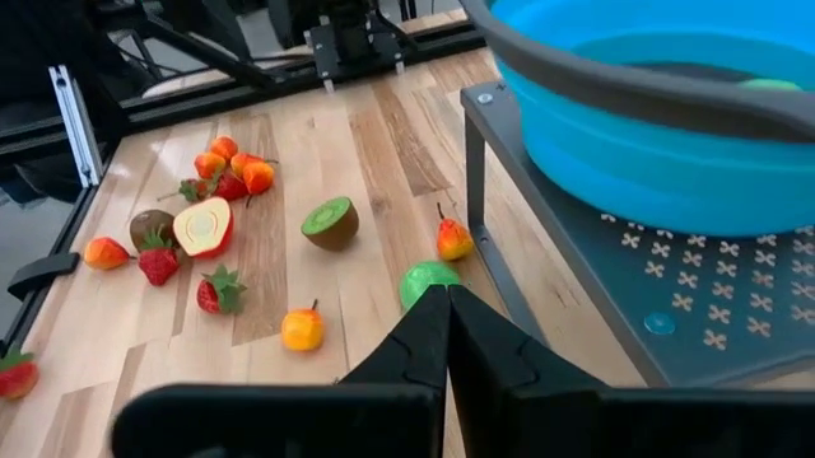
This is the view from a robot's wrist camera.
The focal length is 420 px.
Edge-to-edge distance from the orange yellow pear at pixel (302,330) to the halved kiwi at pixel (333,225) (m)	0.048
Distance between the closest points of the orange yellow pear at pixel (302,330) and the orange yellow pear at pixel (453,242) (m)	0.106
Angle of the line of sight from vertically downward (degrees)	45
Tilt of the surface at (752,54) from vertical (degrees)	1
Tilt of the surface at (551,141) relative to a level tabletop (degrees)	70
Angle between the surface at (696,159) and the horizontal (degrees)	70
